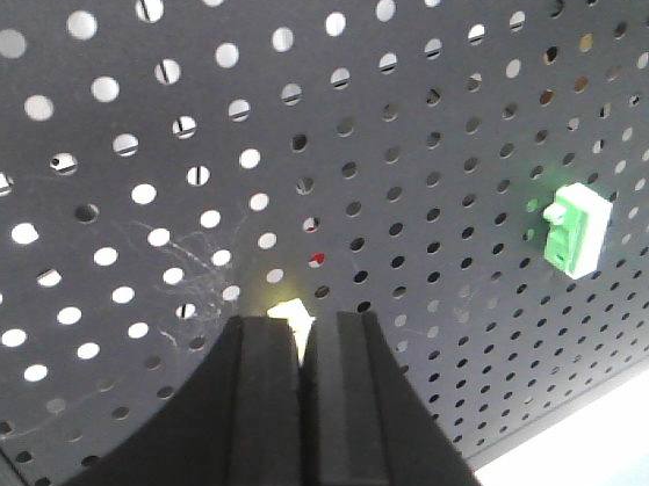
the spot at (547,197) camera distance ... 23.8 cm.
the spot at (346,474) depth ... 7.3 cm.
distance camera to the spot at (69,160) ... 14.7 cm.
how much farther the spot at (473,0) is than the spot at (7,129) ... 3.8 cm.
extra depth of the spot at (536,405) over the spot at (632,200) ... 7.0 cm.
Euclidean the spot at (547,197)–the spot at (473,0) ... 9.6 cm.
Distance (the spot at (69,160), the spot at (632,200)) ... 24.1 cm.
